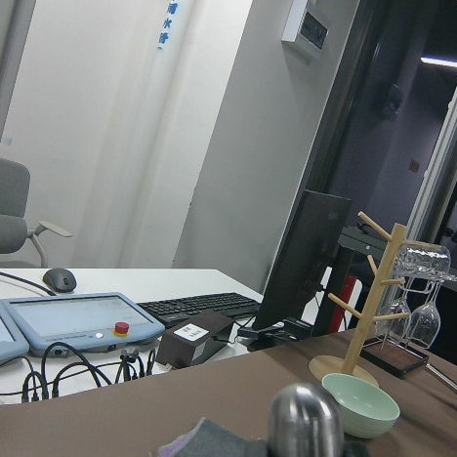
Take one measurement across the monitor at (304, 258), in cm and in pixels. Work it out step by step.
Actual size: about 32.4 cm
Endpoints: (280, 320), (330, 194)
Size in the image = sqrt((330 - 280)^2 + (320 - 194)^2) = 136 px
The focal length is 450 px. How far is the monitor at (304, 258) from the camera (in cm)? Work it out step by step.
Distance from the camera = focal length * actual size / size in the image = 450 * 32.4 / 136 = 107.2 cm
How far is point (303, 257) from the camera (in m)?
1.072
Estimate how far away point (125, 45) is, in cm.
258.0
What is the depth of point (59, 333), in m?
0.901
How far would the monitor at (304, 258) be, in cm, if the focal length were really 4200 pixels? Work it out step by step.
Distance from the camera = focal length * actual size / size in the image = 4200 * 32.4 / 136 = 1000.6 cm
